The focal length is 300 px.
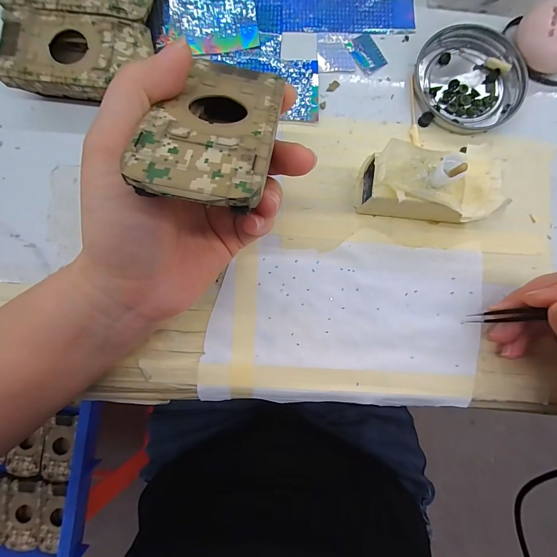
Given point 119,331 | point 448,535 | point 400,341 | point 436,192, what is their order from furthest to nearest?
point 448,535 → point 400,341 → point 436,192 → point 119,331

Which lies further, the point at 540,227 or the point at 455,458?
the point at 455,458

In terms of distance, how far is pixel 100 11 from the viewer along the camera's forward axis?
0.199 metres

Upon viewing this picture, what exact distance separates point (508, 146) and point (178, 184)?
9.52 inches

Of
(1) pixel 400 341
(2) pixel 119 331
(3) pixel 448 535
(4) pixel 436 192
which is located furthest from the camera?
(3) pixel 448 535

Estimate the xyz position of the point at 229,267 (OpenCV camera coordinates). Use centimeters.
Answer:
(-3.4, -0.8, 20.7)

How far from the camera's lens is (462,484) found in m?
0.903

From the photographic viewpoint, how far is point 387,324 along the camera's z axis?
20.6cm

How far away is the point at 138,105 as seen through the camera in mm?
116

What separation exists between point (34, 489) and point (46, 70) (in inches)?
21.74

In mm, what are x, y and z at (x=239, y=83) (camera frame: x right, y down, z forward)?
(-19, -94, 144)

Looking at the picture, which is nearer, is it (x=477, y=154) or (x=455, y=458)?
(x=477, y=154)

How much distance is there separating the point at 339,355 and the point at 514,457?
3.262ft

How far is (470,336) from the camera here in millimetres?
205

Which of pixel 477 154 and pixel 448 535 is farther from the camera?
pixel 448 535

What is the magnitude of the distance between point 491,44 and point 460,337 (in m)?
0.219

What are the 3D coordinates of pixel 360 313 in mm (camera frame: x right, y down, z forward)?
(56, 24, 207)

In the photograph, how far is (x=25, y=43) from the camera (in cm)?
19.4

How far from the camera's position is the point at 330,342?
7.98 inches

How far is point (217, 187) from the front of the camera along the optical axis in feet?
0.339

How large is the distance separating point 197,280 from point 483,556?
3.927 ft

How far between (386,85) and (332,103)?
0.043 meters

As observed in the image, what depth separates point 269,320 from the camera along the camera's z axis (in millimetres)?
204
